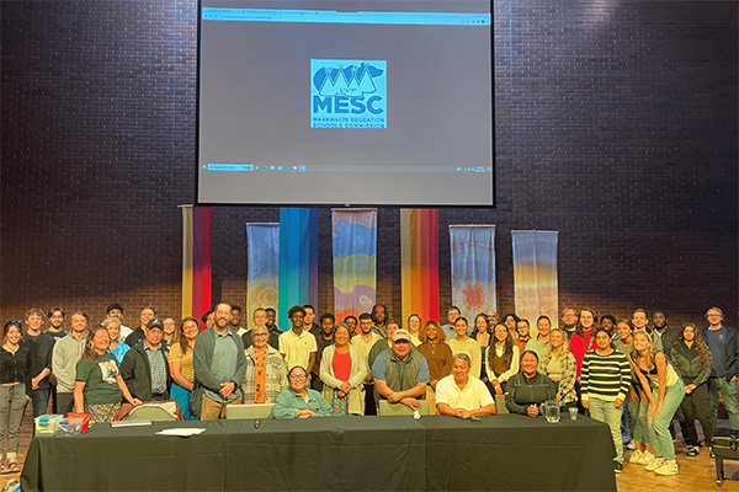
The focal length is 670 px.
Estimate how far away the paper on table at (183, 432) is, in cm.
429.7
